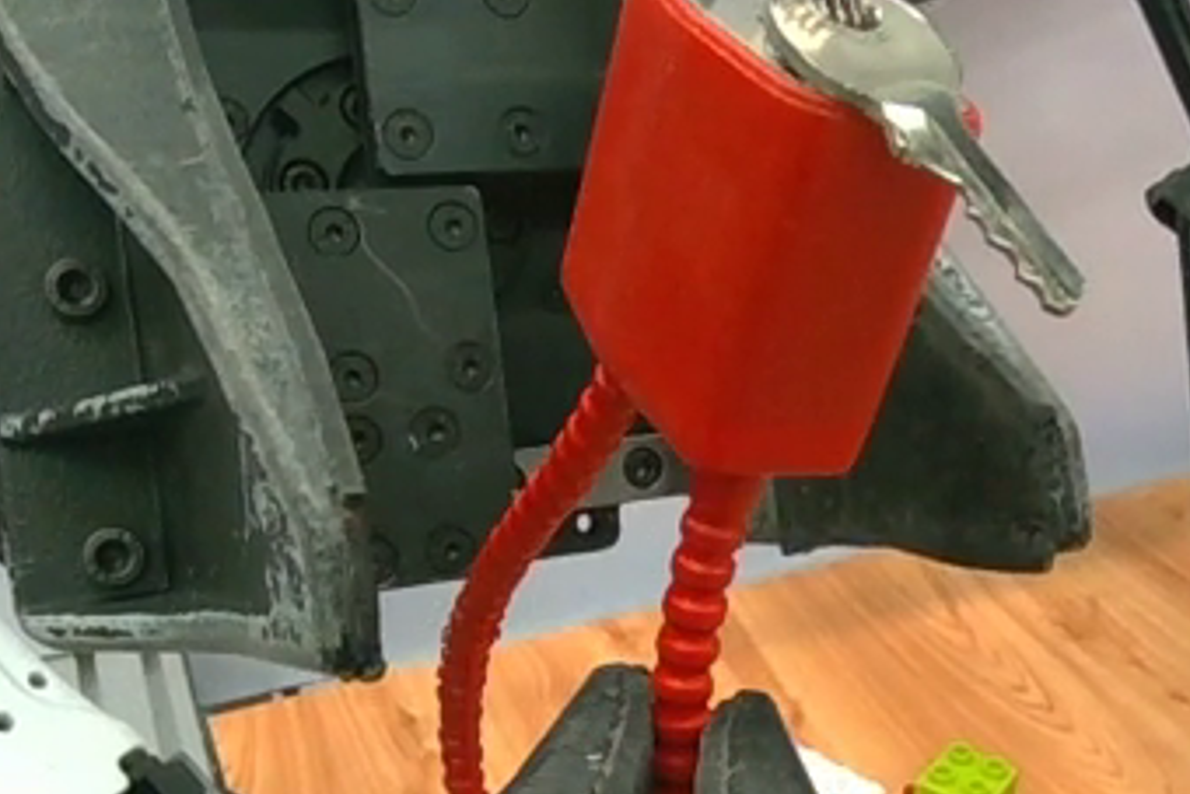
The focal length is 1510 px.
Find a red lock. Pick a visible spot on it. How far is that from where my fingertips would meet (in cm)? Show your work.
Where the fingertips would meet: at (683, 709), depth ≈ 14.9 cm
Red lock: at (754, 239), depth ≈ 10.6 cm
Ahead = object depth − fingertip depth = 10.6 − 14.9 = -4.3 cm
Right of the fingertips ≈ 0.7 cm
Down from the fingertips ≈ -3.8 cm
Distance = √(ahead² + right² + down²) = √((-4.3)² + 0.7² + (-3.8)²) = 5.8 cm
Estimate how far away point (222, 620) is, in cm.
14.6
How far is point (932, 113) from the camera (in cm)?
10.2
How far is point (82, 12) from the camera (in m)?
0.15
